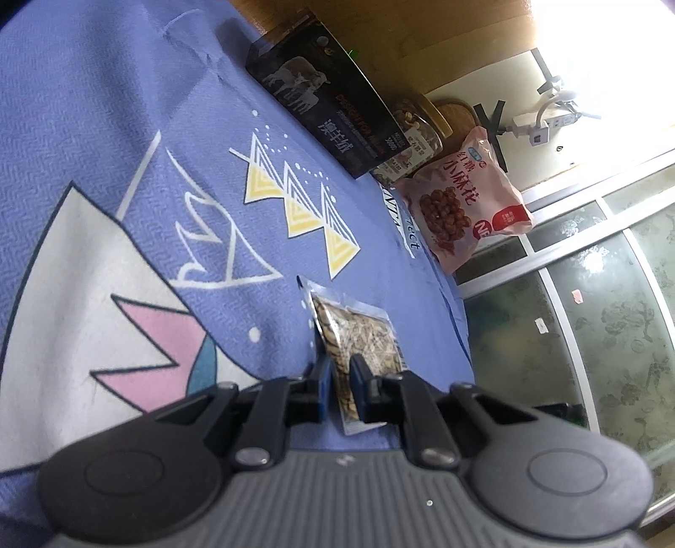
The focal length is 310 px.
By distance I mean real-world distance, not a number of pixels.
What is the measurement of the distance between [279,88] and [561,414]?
0.403m

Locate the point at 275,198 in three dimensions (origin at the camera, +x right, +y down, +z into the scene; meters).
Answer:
(-0.042, -0.056, 0.185)

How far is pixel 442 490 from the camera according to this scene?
4.9 centimetres

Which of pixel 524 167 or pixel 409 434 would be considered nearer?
pixel 409 434

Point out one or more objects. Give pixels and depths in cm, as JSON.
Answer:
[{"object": "blue patterned cloth", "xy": [127, 106], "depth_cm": 9.5}, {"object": "snack jar", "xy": [416, 135], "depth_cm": 43.2}, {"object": "pink snack bag", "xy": [460, 202], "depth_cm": 54.5}, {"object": "long black box", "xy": [321, 101], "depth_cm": 27.7}]

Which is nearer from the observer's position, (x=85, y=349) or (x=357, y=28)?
(x=85, y=349)

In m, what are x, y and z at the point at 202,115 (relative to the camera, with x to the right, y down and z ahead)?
(-0.080, -0.099, 0.146)

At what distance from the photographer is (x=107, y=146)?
3.33 inches

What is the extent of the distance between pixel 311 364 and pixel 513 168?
0.731m

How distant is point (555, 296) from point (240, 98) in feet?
2.384

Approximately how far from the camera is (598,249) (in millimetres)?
576

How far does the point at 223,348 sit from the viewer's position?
4.46 inches

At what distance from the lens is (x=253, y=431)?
69mm

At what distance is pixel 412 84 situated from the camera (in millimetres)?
445

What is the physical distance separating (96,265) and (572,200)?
94.4 centimetres

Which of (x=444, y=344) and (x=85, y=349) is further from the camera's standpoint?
(x=444, y=344)

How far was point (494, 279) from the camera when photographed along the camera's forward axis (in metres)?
0.708

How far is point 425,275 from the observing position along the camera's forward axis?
1.486 ft
